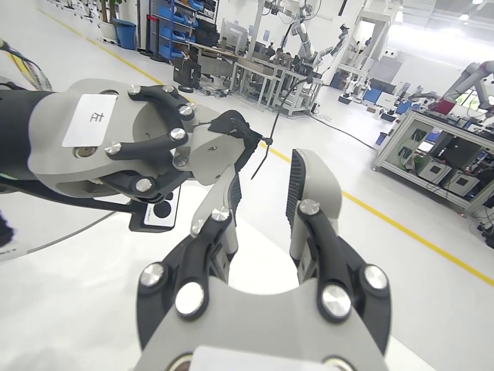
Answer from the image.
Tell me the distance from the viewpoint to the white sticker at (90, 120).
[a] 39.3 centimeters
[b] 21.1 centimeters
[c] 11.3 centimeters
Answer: c
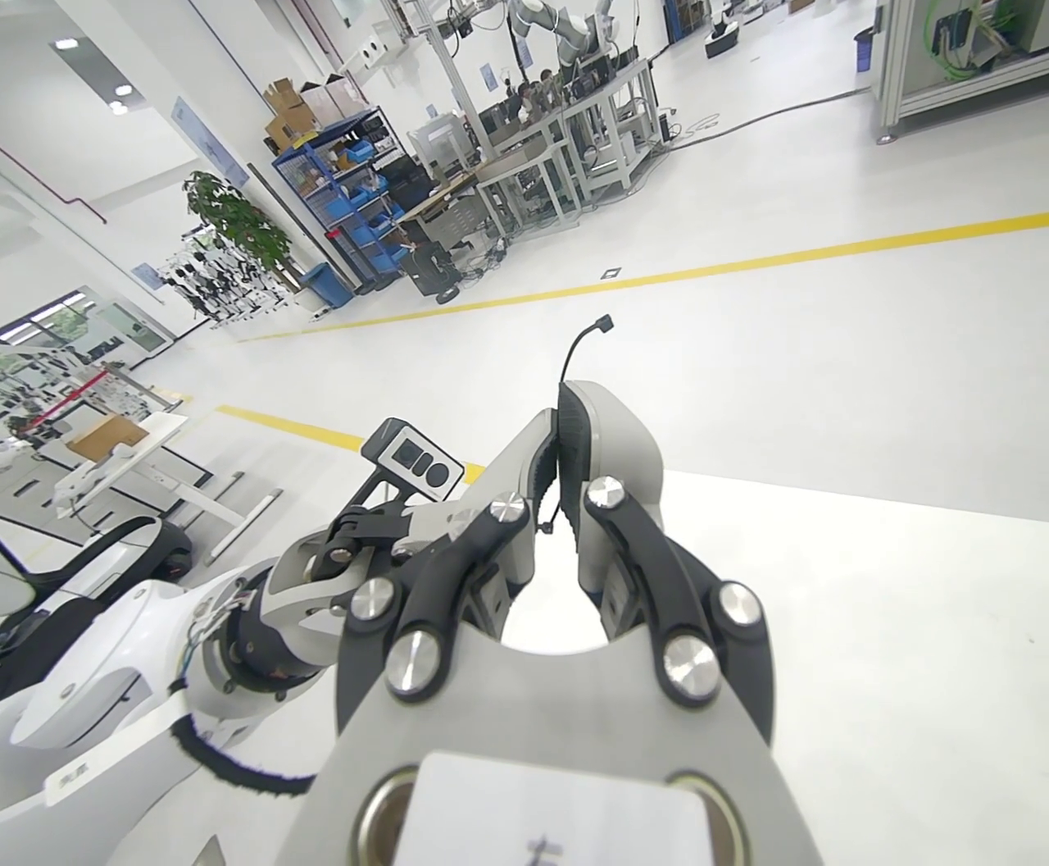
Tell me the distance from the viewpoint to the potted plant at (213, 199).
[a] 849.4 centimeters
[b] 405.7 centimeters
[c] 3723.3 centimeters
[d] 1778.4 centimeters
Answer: b
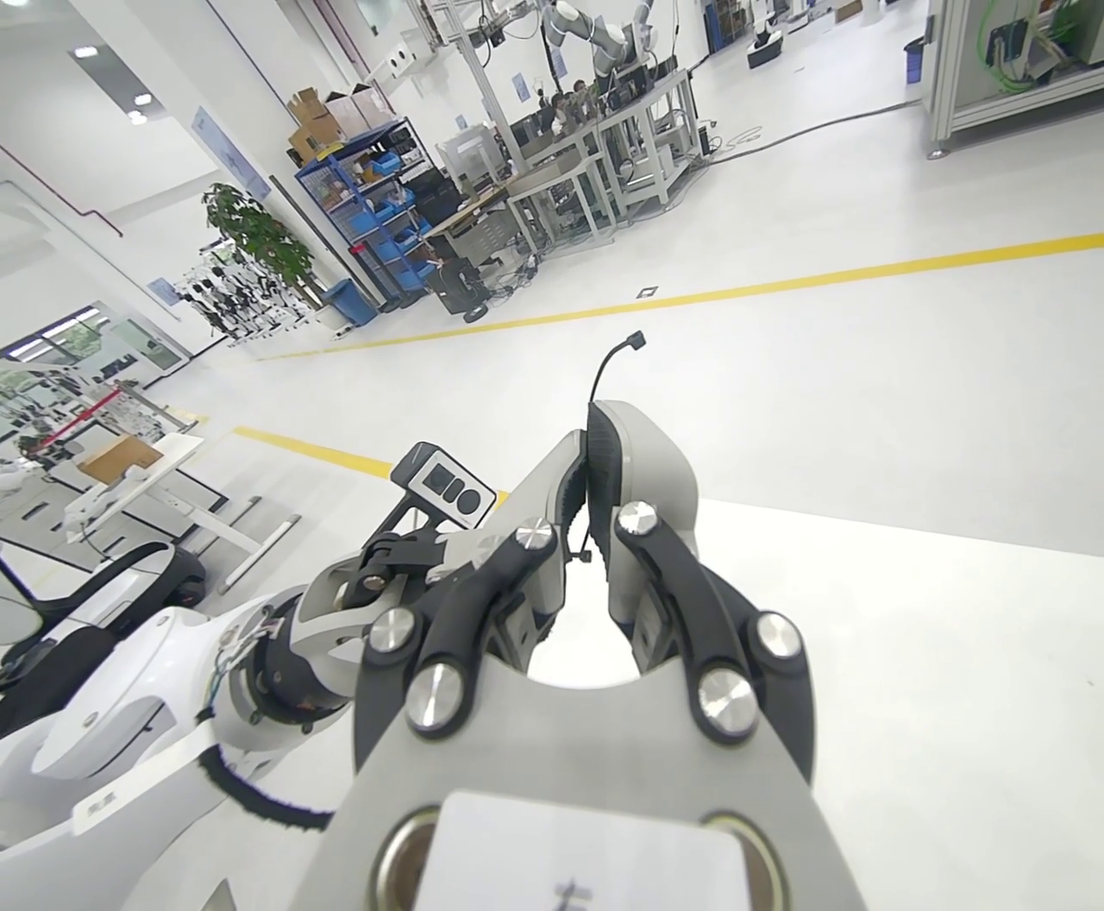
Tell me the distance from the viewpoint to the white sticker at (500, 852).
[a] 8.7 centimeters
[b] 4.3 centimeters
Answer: b
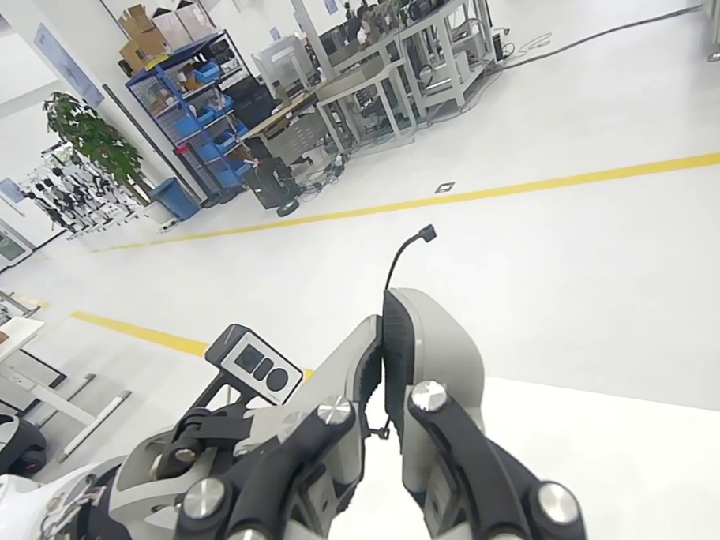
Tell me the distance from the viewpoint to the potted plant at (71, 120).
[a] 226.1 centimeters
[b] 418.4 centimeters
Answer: b
